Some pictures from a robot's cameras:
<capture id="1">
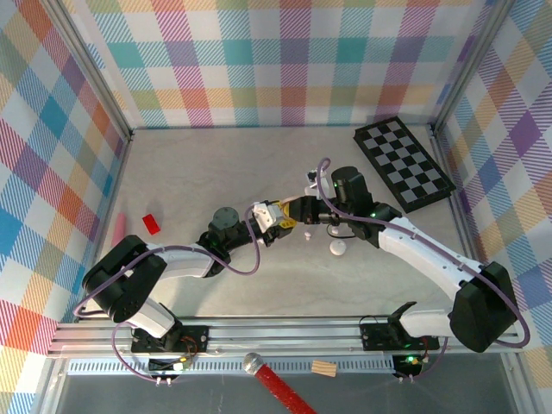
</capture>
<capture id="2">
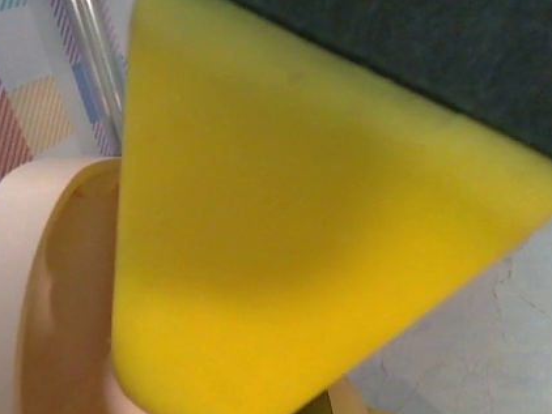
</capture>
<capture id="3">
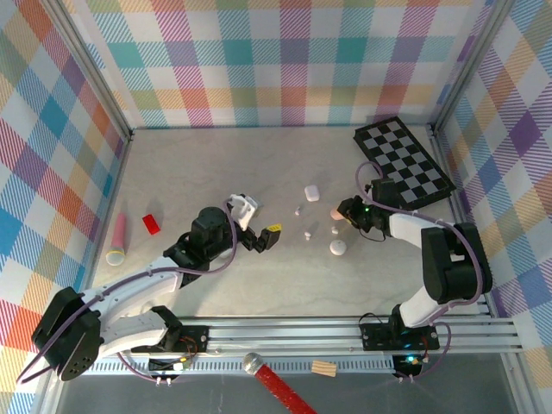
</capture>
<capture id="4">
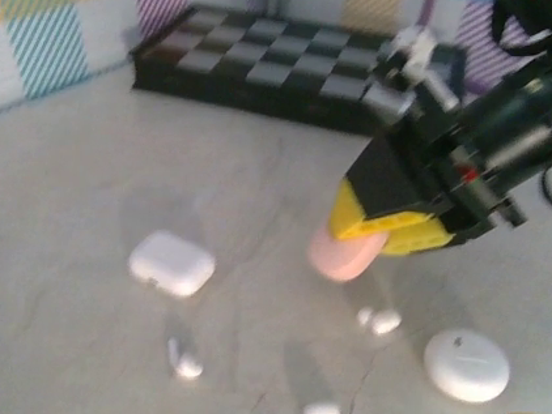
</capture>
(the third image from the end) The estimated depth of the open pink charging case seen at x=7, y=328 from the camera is 1.7in.
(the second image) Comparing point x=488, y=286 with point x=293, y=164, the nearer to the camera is point x=293, y=164.
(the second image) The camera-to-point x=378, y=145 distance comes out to 1.3in.
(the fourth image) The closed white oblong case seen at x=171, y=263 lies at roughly 14.0in from the camera.
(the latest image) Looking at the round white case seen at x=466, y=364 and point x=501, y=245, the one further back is point x=501, y=245.
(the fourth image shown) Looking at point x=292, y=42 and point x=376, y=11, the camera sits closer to point x=292, y=42.
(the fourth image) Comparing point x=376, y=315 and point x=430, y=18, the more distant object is point x=430, y=18.
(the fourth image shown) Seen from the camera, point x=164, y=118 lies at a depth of 21.7in.
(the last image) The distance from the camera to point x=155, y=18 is 27.1in.
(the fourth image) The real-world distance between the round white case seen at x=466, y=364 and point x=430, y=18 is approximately 21.3in.
